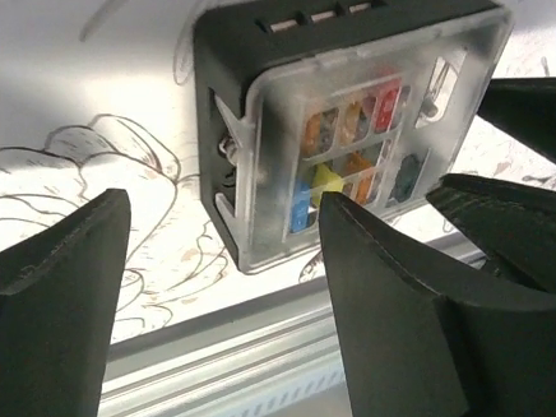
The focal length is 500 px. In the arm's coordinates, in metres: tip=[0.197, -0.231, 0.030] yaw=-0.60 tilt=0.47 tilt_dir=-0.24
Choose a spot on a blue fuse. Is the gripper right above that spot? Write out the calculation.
Blue fuse: at (300, 207)
Spot straight below the gripper: (175, 145)
Gap right in the image ≈ 0.028 m
Gap up in the image ≈ -0.007 m
Image right, in the arm's axes = (cos(yaw), sin(yaw)) = (cos(-0.60), sin(-0.60)) = (0.825, -0.565)
Image up, in the arm's axes = (-sin(yaw), cos(yaw)) = (0.565, 0.825)
Move = gap right × image right + gap up × image up = 0.028 × (0.825, -0.565) + (-0.007) × (0.565, 0.825) = (0.019, -0.022) m
Target = tip + move = (0.197, -0.231) + (0.019, -0.022) = (0.216, -0.253) m
Distance to move = √(0.019² + (-0.022)²) = 0.029 m
Lined up (within 0.02 m)? 0.029 ≥ 0.02, so no
